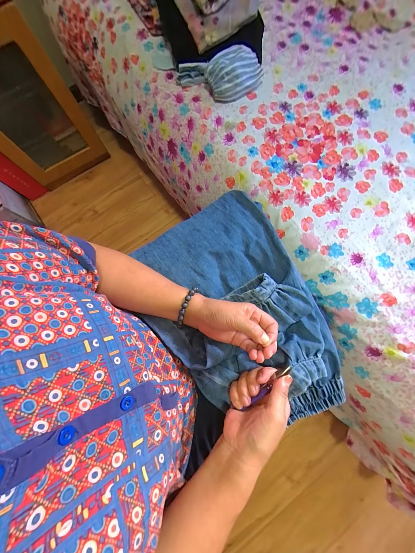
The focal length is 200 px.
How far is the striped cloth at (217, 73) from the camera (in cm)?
45.7
